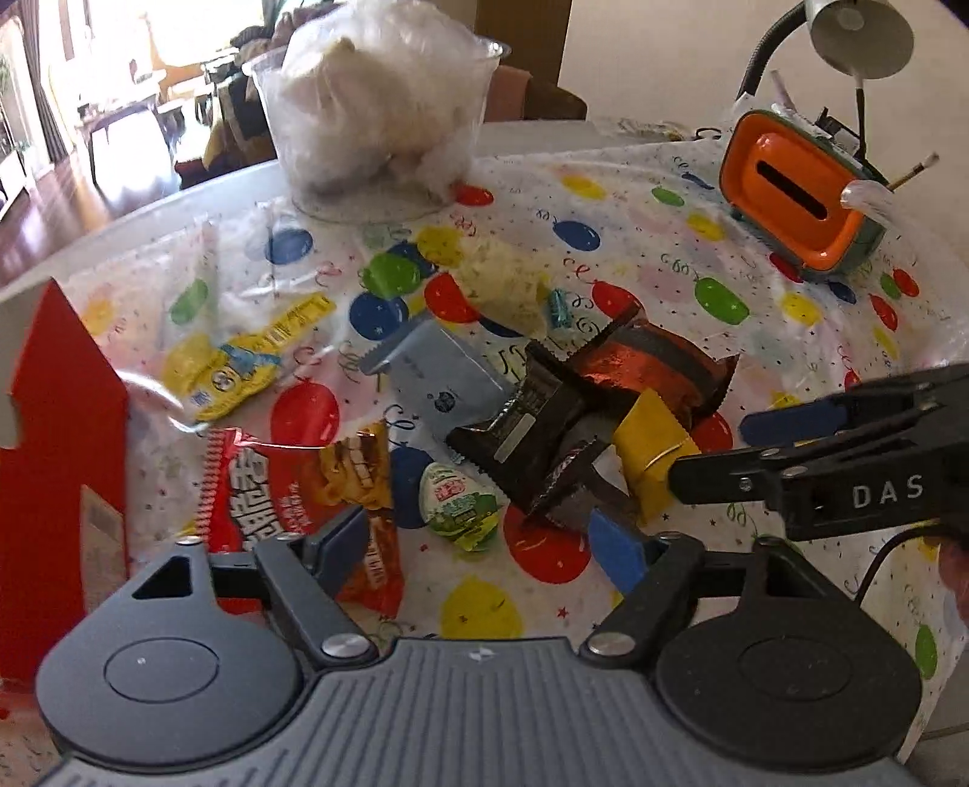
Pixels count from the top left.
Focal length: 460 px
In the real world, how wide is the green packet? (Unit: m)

0.042 m

